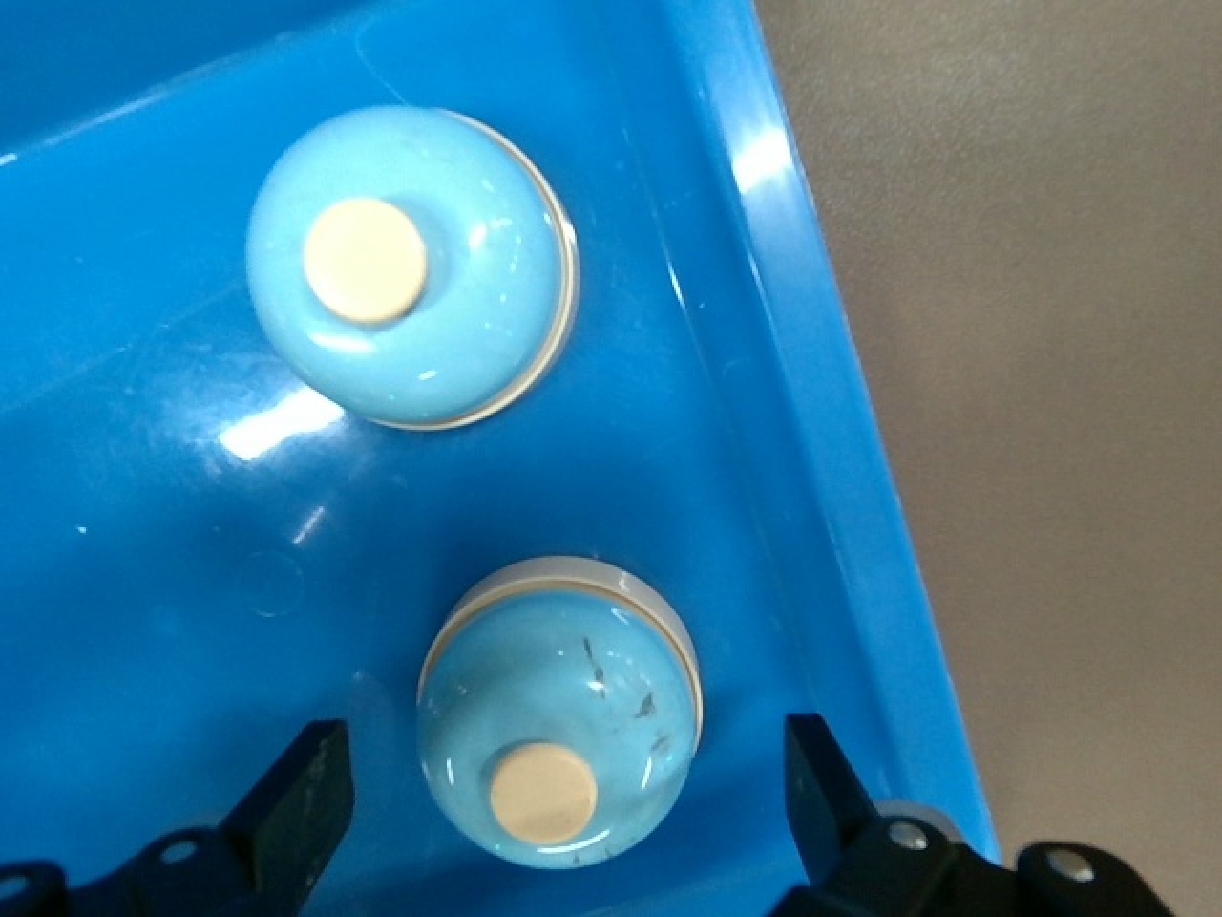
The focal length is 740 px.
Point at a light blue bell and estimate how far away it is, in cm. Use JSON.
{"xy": [560, 738], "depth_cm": 13.6}
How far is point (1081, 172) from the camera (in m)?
0.157
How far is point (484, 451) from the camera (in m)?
0.168
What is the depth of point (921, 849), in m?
0.101
